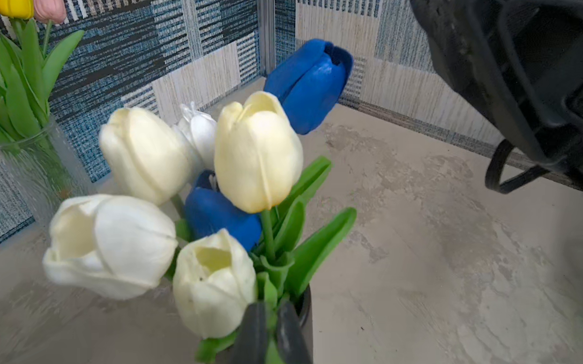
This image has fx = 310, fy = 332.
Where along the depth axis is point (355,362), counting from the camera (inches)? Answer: 15.3 inches.
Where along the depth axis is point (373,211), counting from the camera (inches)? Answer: 21.1 inches.
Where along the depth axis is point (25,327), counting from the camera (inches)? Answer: 15.5 inches.
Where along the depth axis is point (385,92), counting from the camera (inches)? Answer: 29.1 inches.
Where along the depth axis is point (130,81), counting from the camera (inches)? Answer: 22.5 inches.
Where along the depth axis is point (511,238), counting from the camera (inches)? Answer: 20.0 inches.
